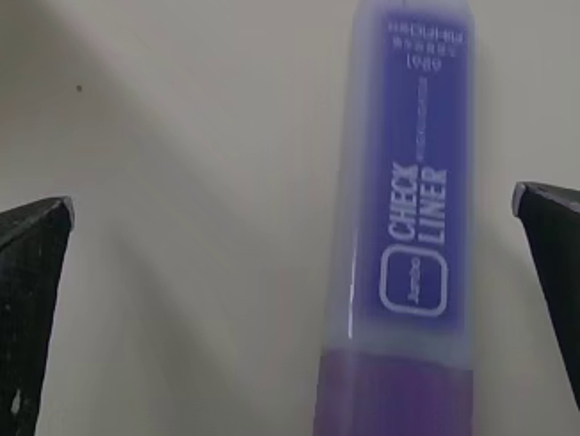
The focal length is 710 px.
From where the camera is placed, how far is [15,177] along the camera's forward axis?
0.137 metres

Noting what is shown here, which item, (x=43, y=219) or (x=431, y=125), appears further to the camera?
(x=431, y=125)

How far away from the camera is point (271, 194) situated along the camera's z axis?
146 millimetres

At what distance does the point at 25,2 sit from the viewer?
0.148m

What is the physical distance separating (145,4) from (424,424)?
10.4cm

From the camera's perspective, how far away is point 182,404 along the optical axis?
5.08 inches

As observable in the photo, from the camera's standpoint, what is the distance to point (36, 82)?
143 mm

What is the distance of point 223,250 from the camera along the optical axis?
0.460 ft

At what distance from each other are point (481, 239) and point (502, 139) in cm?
2.5

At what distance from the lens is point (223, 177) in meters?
0.145

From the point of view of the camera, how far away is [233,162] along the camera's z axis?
0.481ft

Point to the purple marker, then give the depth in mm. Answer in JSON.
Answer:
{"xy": [402, 337], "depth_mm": 126}

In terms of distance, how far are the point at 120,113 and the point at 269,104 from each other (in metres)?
0.032

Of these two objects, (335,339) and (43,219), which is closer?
(43,219)

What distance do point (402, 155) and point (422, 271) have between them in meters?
0.023

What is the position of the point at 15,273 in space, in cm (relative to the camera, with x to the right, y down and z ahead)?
(-3.1, 0.6, 7.7)

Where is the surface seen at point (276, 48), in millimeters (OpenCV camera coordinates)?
(-3, -38, 157)

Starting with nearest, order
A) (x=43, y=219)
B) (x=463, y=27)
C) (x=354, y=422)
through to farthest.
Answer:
(x=43, y=219) → (x=354, y=422) → (x=463, y=27)
